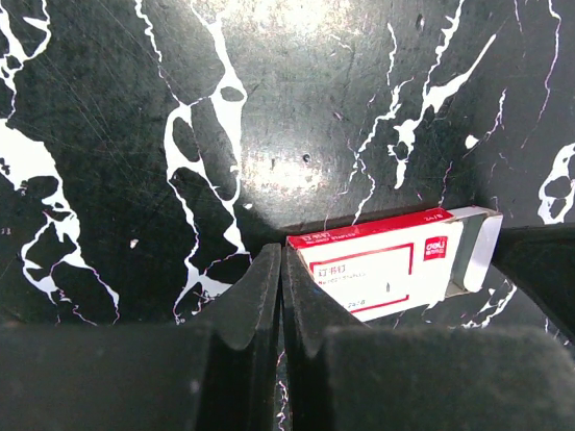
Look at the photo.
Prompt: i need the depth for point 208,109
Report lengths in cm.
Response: 12.3 cm

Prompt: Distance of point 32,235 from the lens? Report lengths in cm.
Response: 12.1 cm

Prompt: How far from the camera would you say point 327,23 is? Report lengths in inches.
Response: 4.9 in

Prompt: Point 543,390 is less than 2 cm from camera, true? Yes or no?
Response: no

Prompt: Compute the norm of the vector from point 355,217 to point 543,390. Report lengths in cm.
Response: 12.3 cm

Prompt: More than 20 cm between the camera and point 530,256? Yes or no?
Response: no

